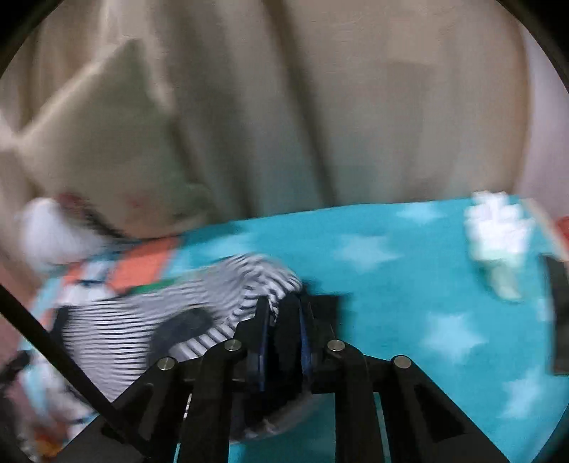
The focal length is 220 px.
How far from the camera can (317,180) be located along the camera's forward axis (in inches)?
10.73

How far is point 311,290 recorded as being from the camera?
20.0cm

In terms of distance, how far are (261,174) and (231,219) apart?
0.305 feet

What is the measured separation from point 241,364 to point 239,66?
9.42 inches

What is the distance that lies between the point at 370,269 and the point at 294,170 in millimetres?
148

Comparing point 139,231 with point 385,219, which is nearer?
point 385,219

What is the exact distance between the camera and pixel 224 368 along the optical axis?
65mm

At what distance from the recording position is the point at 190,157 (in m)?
0.229

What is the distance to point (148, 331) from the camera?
18.5 centimetres

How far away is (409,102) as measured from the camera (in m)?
0.185

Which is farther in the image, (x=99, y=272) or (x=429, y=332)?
(x=99, y=272)

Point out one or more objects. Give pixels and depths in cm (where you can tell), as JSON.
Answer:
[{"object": "tan curtain", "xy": [355, 107], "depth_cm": 19.7}, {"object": "white glove", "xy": [497, 228]}]

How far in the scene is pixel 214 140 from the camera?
23.0 centimetres

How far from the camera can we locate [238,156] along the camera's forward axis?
255mm

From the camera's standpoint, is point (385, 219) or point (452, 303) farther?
point (385, 219)

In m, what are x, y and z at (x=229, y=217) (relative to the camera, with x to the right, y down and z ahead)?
(-0.082, -0.042, 0.324)

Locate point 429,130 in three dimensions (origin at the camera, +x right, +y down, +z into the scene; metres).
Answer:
(0.190, -0.148, 0.206)

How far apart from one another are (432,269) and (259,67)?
0.875 ft
